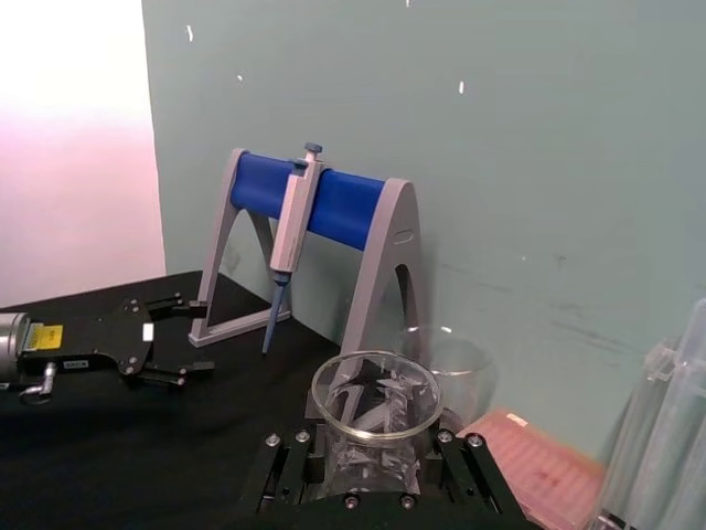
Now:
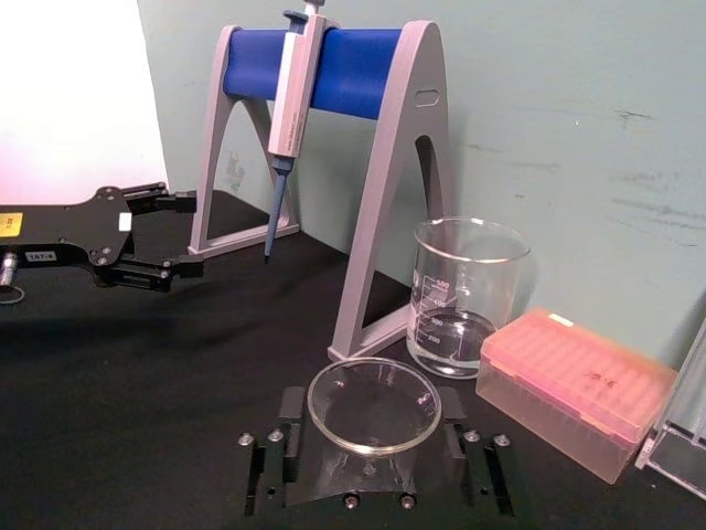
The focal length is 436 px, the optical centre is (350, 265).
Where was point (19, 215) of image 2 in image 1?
[59, 328]
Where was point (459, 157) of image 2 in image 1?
[431, 272]
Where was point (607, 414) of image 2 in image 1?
[551, 511]
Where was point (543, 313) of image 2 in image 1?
[502, 412]
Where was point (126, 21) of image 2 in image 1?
[140, 117]
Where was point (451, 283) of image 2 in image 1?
hidden
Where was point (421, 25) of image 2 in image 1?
[400, 184]
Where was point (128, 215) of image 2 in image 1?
[150, 326]
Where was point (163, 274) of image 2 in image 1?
[180, 381]
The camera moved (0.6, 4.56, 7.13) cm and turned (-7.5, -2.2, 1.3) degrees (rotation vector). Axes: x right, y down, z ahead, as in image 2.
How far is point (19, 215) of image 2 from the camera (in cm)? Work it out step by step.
Same point in image 1: (59, 328)
Lens distortion: small
Corrected for the turn = (59, 328) rotated by (7.5, 2.2, -1.3) degrees = (86, 276)
Parallax in x = 86 - 19 = 67 px
Pixels from centre = 86 - 350 = -264 px
Depth = (focal length * move right - pixels from centre * move ahead) / parallax = (436 * 0.6 - (-264) * 7.13) / 67 = (261.6 - (-1882.32)) / 67 = 2143.92 / 67 = 32.0 cm
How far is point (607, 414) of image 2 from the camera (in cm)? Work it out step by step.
Same point in image 1: (551, 511)
Lens distortion: small
Corrected for the turn = (551, 511) rotated by (7.5, 2.2, -1.3) degrees = (563, 440)
Parallax in x = 563 - 607 = -44 px
Pixels from centre = 563 - 350 = 213 px
Depth = (focal length * move right - pixels from centre * move ahead) / parallax = (436 * 0.6 - 213 * 7.13) / (-44) = (261.6 - 1518.69) / (-44) = -1257.09 / (-44) = 28.6 cm
